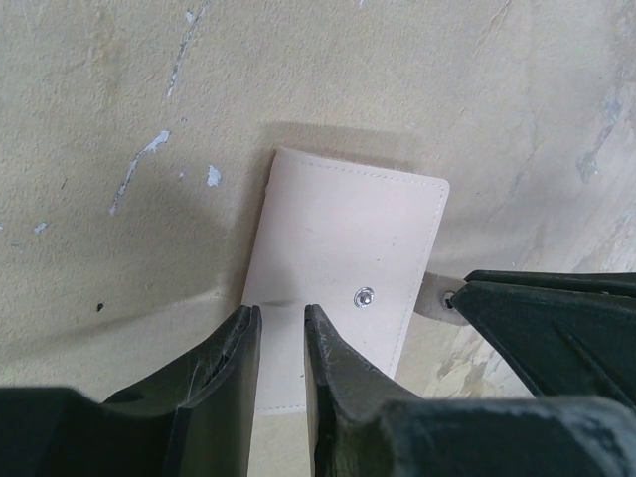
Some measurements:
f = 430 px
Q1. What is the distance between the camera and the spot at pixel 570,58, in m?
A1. 0.238 m

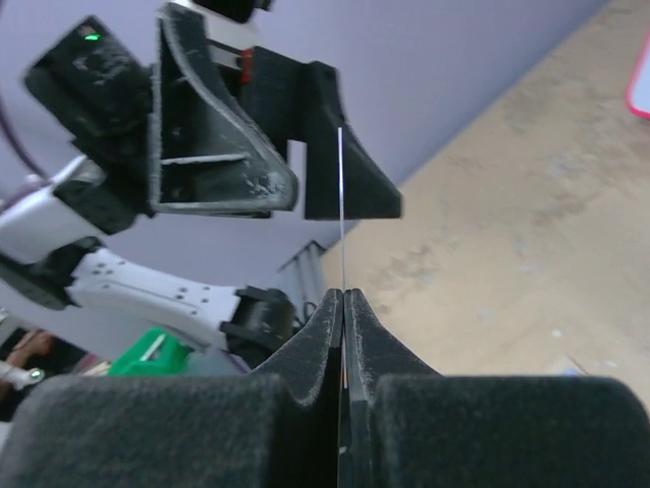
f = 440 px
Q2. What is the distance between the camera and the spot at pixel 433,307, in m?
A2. 0.519 m

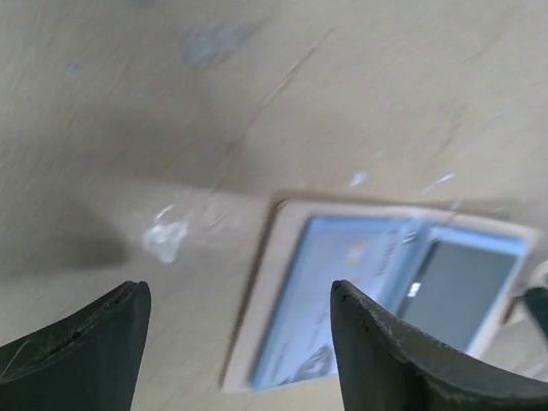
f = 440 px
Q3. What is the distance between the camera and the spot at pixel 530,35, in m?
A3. 0.200 m

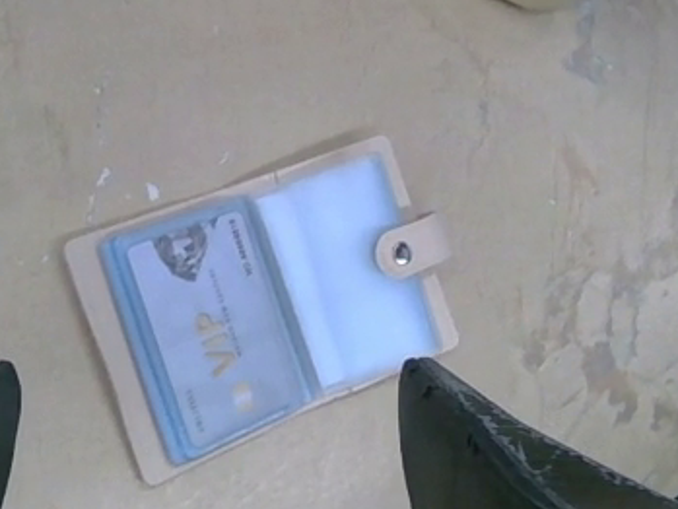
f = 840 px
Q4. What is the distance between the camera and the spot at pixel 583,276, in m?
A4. 0.466 m

